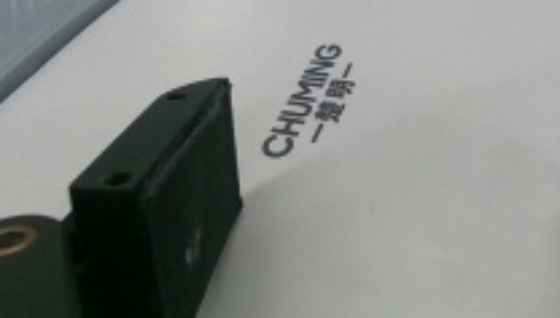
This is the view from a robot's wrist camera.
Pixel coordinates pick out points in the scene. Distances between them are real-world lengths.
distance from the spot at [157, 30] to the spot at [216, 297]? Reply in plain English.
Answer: Going straight from the spot at [157, 30] to the spot at [216, 297] covers 3.6 inches.
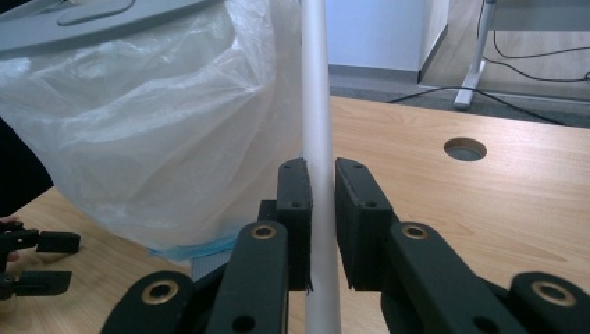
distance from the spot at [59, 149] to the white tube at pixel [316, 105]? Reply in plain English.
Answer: Going straight from the spot at [59, 149] to the white tube at pixel [316, 105] covers 6.2 inches.
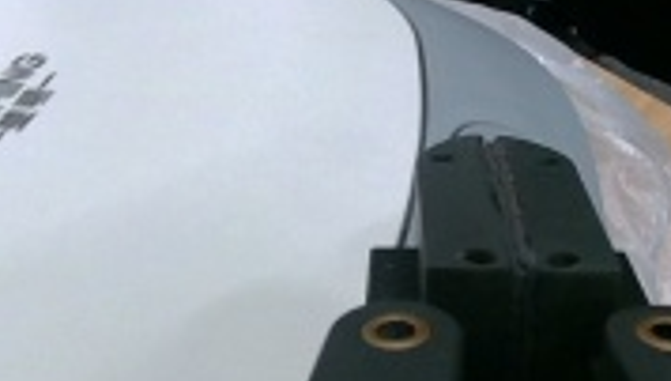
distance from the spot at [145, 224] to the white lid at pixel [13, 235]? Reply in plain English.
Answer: Going straight from the spot at [145, 224] to the white lid at pixel [13, 235] covers 0.8 inches.
